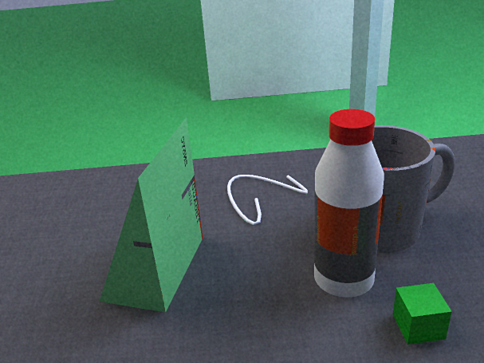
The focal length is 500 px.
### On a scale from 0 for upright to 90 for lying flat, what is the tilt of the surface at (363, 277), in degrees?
1

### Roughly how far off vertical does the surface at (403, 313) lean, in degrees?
0

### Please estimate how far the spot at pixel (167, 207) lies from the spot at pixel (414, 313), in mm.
189

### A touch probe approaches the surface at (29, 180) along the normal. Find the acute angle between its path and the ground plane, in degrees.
90

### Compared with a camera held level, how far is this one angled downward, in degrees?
32

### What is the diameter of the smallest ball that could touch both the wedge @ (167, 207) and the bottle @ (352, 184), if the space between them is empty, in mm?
107

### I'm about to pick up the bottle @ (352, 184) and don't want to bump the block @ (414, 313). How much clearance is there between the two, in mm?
28

